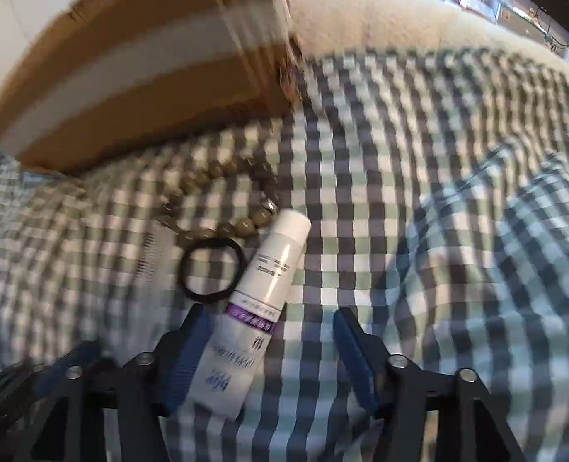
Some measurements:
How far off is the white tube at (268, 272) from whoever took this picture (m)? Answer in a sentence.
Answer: The white tube at (268, 272) lies at roughly 0.125 metres from the camera.
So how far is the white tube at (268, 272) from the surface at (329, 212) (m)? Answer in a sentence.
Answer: The distance from the white tube at (268, 272) to the surface at (329, 212) is 0.052 metres.
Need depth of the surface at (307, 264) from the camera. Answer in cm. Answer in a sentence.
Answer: The camera sees the surface at (307, 264) at a depth of 14.2 centimetres.
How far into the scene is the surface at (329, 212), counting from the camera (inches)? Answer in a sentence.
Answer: Looking through the camera, the surface at (329, 212) is about 5.8 inches away.
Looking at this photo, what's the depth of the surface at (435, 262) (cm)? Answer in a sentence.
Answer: From the lens, the surface at (435, 262) is about 11.0 centimetres away.
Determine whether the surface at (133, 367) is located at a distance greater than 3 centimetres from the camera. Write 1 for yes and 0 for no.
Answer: 1
